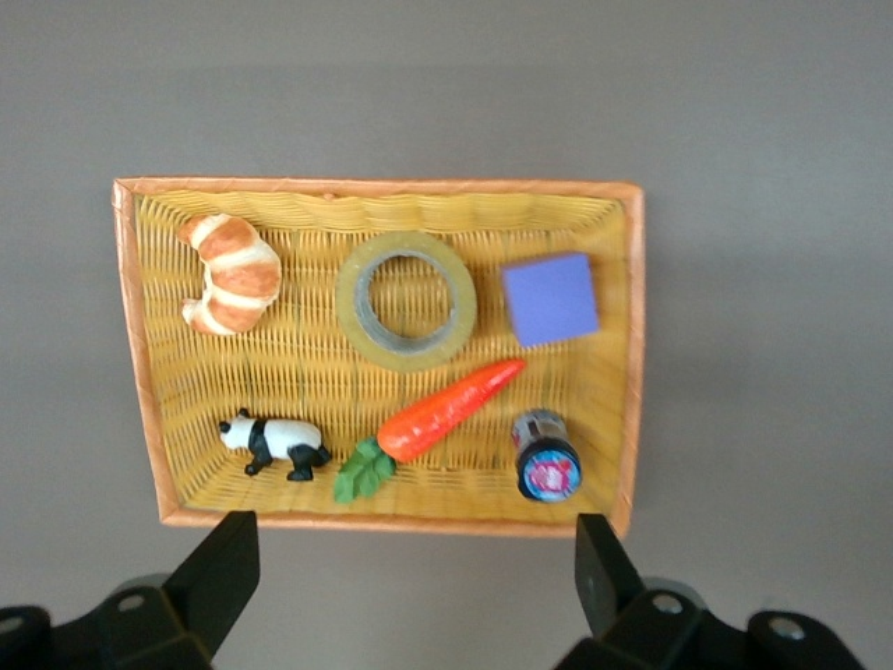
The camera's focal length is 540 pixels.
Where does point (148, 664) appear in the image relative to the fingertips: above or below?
below
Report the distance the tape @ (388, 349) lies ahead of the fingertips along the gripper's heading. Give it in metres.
0.272 metres
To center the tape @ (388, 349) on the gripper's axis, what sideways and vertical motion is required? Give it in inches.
left by 1.6 inches, up by 1.2 inches
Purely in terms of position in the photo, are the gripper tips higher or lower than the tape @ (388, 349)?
lower
